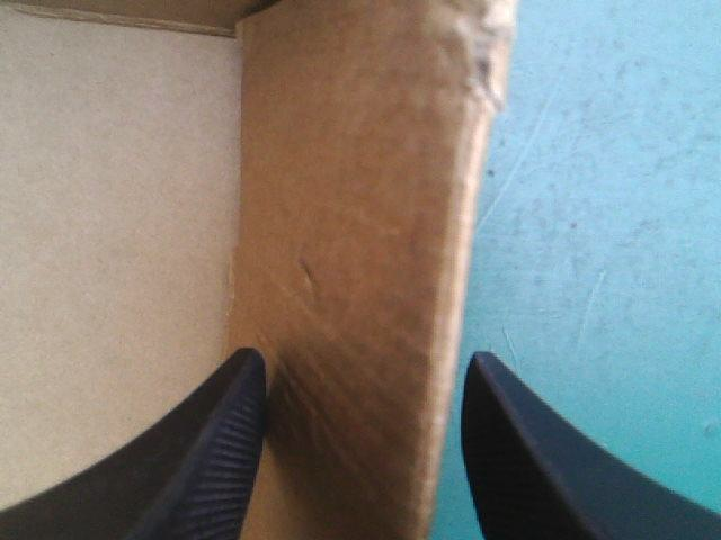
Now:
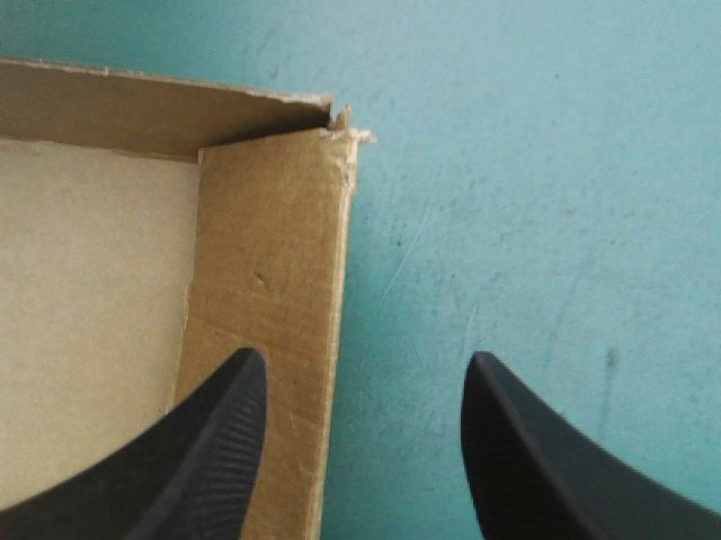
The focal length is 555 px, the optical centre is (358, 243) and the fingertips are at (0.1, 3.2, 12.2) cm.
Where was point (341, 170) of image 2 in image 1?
[470, 48]
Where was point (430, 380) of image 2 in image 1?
[525, 380]
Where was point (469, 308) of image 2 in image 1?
[593, 276]
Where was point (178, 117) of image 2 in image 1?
out of view
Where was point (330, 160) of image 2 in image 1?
[442, 20]
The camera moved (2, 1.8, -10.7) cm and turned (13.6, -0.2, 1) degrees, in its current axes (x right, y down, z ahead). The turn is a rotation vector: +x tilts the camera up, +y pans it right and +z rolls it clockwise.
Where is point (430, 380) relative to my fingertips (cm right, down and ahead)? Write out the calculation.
Match in image 1: (525, 380)
Lens distortion: small
Without the rotation = (525, 380) rotated by (-13.6, 0.2, -1) degrees = (547, 528)
Shift in y = 528 - 380 = 148 px
Pixels from centre = 528 - 243 = 285 px
Depth = (focal length * move down - pixels from centre * move ahead) / shift = (555 * 1.8 - 285 * (-10.7)) / 148 = (999 - (-3049.5)) / 148 = 4048.5 / 148 = 27.4 cm
Right of the camera = (x - centre x) * depth / focal length = (430 - 358) * 27.4 / 555 = 3.6 cm
Down from the camera = (y - centre y) * depth / focal length = (380 - 243) * 27.4 / 555 = 6.8 cm
From the fingertips = (right, down, depth) - fingertips = (3.6, 6.8, 27.4) - (0.1, 3.2, 12.2) = (3.5, 3.6, 15.2) cm
If I closed now, would that point be between the fingertips? no
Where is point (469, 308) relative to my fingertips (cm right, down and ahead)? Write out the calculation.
Match in image 1: (593, 276)
Lens distortion: small
Without the rotation = (593, 276) rotated by (-13.6, 0.2, -1) degrees = (607, 408)
Shift in x = 607 - 469 = 138 px
Pixels from centre = 607 - 358 = 249 px
Depth = (focal length * move right - pixels from centre * move ahead) / shift = (555 * 2 - 249 * (-10.7)) / 138 = (1110 - (-2664.3)) / 138 = 3774.3 / 138 = 27.4 cm
Right of the camera = (x - centre x) * depth / focal length = (469 - 358) * 27.4 / 555 = 5.5 cm
Down from the camera = (y - centre y) * depth / focal length = (308 - 243) * 27.4 / 555 = 3.2 cm
From the fingertips = (right, down, depth) - fingertips = (5.5, 3.2, 27.4) - (0.1, 3.2, 12.2) = (5.4, 0.0, 15.2) cm
If I closed now, would that point be between the fingertips? no
